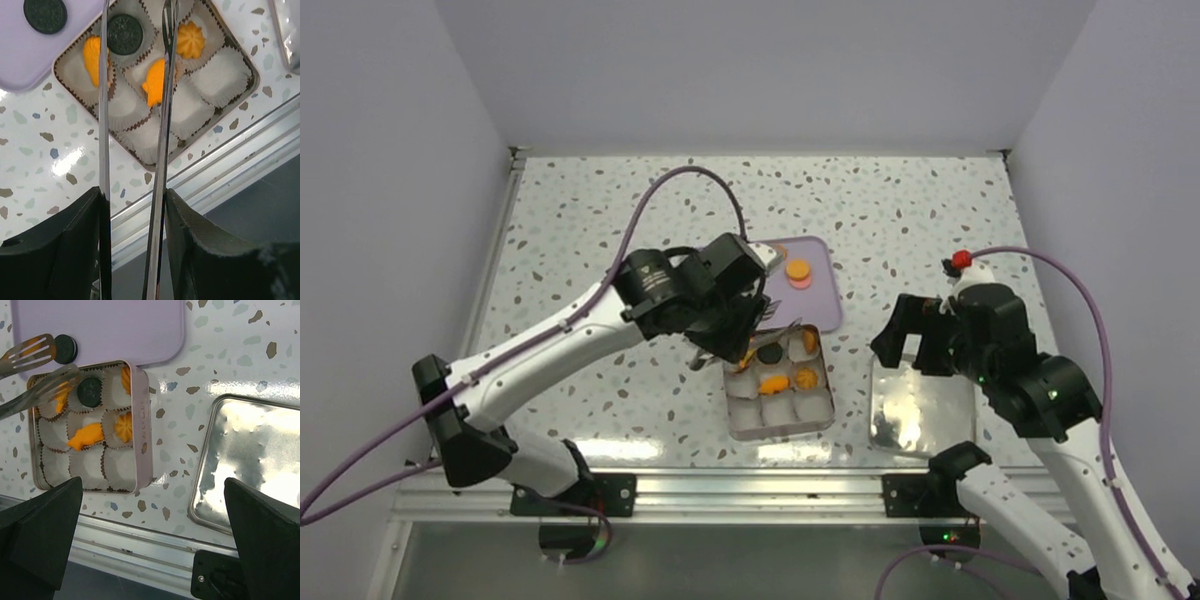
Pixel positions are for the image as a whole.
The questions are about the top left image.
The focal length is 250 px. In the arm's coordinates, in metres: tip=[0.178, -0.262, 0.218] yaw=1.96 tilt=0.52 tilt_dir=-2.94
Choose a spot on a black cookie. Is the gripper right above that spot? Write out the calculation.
Black cookie: pixel (45, 12)
Going straight down, the gripper lands at: (123, 126)
Offset right in the picture ≈ -0.085 m
Offset up in the picture ≈ 0.129 m
Picture right, in the arm's axes = (cos(yaw), sin(yaw)) = (cos(1.96), sin(1.96)) = (-0.379, 0.925)
Picture up, in the arm's axes = (-sin(yaw), cos(yaw)) = (-0.925, -0.379)
Move = offset right * picture right + offset up * picture up = -0.085 * (-0.379, 0.925) + 0.129 * (-0.925, -0.379) = (-0.087, -0.128) m
New position = tip + move = (0.178, -0.262) + (-0.087, -0.128) = (0.091, -0.390) m
Length of the move = sqrt((-0.087)^2 + (-0.128)^2) = 0.155 m
Lined up (within 0.02 m)? 0.155 >= 0.02, so no
